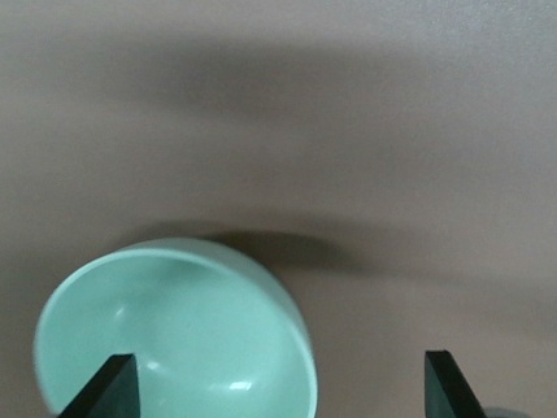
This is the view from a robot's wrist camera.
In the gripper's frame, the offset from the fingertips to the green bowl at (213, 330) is 1.8 inches left, 1.5 inches down and 4.3 inches forward.
